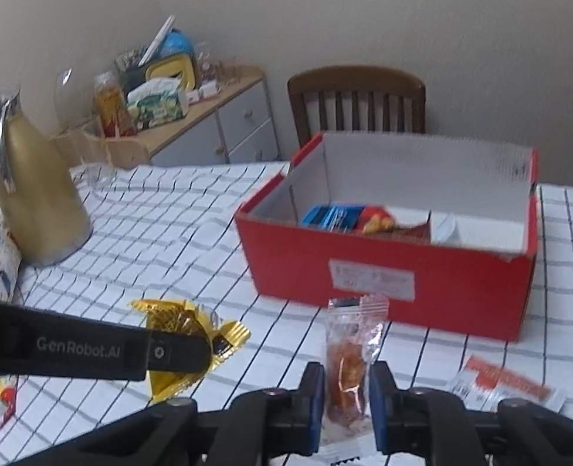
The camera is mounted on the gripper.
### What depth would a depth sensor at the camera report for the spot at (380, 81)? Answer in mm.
The depth is 1159 millimeters.

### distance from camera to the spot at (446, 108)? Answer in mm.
Looks like 1195 millimeters.

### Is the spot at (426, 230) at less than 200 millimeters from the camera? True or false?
false

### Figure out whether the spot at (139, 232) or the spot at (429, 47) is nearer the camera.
Going with the spot at (139, 232).

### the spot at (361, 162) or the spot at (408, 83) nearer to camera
The spot at (361, 162), it seems.

